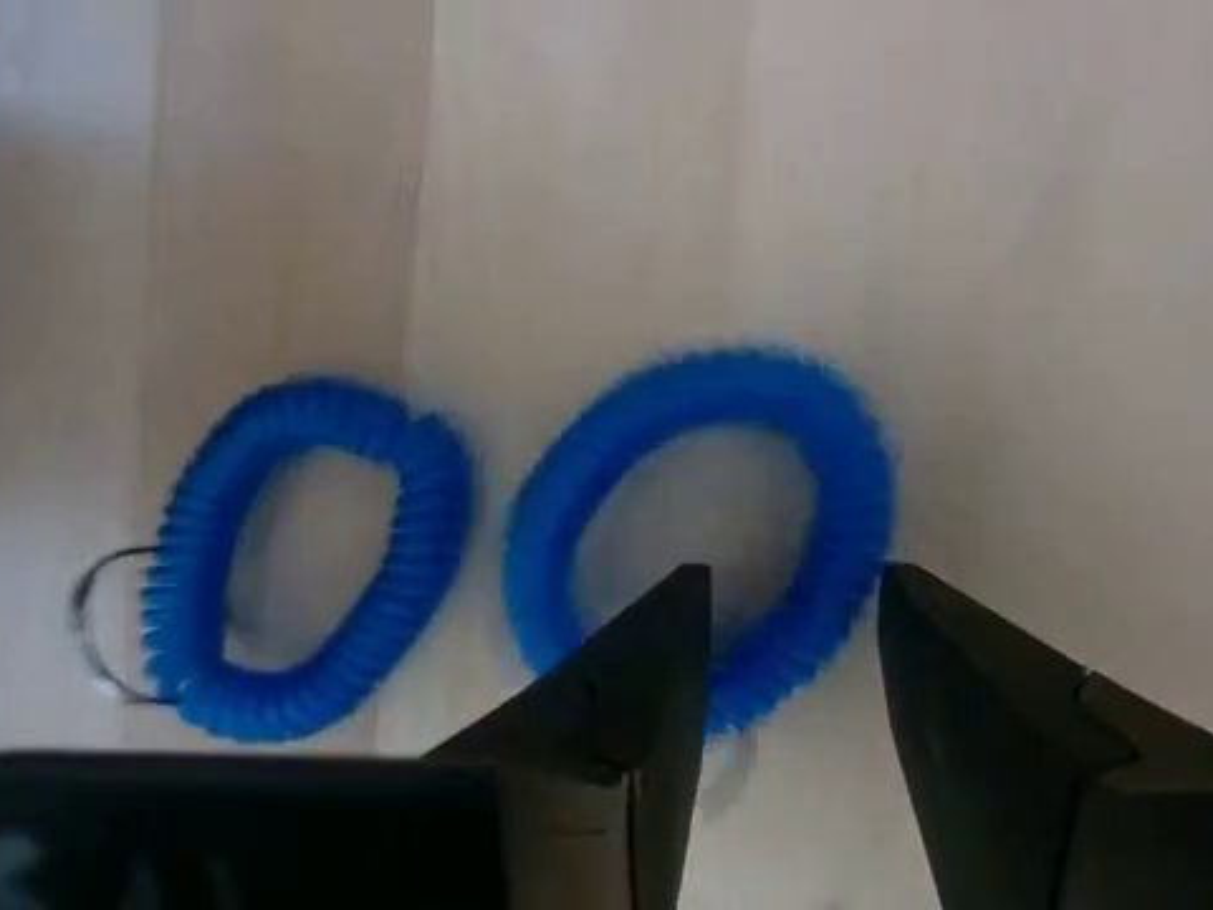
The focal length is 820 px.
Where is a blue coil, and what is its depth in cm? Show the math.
Pixel: (256, 706)
Opposite edges: (222, 735), (378, 392)
Size in the image = √((378 - 222)² + (735 - 392)²) = 377 px
True size ≈ 5.6 cm
Distance from the camera = focal length · true size / size in the image = 820 · 5.6 / 377 = 12.2 cm
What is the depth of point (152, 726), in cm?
13.5
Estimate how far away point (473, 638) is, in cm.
12.4
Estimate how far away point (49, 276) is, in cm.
13.5
